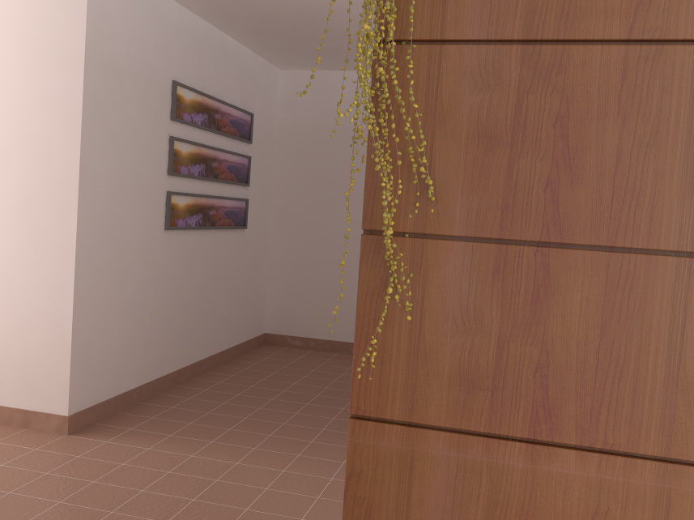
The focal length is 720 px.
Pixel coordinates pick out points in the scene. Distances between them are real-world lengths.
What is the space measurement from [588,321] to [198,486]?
87.9 inches

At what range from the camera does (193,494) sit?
3062mm

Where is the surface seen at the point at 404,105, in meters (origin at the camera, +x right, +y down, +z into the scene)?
(0.12, -0.32, 1.50)

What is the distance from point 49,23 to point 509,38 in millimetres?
2952

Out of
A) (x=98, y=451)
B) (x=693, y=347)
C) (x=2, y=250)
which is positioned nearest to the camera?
(x=693, y=347)

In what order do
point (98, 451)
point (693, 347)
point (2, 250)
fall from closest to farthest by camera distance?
1. point (693, 347)
2. point (98, 451)
3. point (2, 250)

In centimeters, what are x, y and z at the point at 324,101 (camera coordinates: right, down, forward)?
(-20, -141, 638)

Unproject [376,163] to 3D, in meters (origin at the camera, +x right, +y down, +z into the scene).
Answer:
(0.06, -0.20, 1.52)

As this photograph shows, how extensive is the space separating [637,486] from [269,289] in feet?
17.4

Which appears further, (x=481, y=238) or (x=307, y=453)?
(x=307, y=453)

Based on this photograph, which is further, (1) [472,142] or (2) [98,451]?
(2) [98,451]

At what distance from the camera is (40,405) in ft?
12.2

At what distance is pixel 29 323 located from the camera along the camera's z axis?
147 inches

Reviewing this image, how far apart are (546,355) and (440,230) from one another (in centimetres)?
33

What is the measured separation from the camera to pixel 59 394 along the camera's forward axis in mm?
3700

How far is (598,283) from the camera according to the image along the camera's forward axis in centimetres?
143

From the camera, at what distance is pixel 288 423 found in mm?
4189

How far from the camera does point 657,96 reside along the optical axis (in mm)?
1387

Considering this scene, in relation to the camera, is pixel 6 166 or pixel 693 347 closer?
pixel 693 347

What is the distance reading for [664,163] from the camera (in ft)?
4.56

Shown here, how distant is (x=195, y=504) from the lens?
2.96m

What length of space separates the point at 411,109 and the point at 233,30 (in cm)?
396

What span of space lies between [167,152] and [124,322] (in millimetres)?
1112
